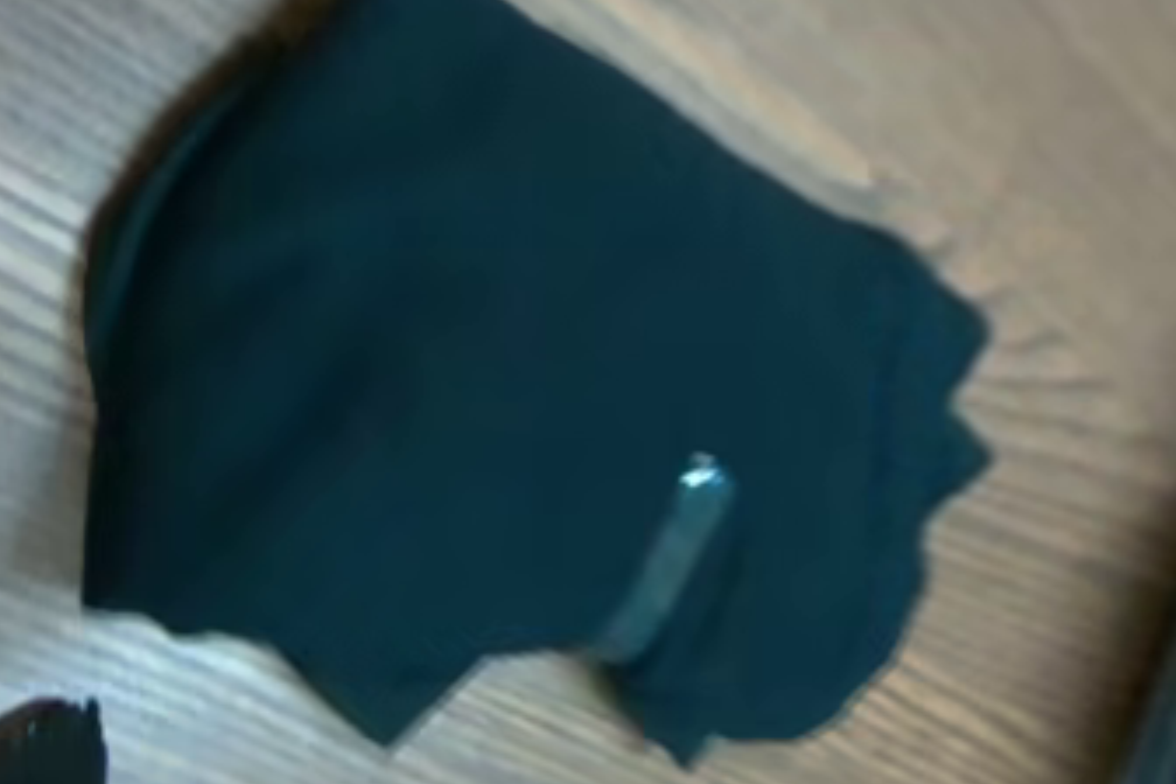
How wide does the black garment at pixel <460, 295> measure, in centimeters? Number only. 15.3
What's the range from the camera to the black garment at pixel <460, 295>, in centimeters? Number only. 23.3
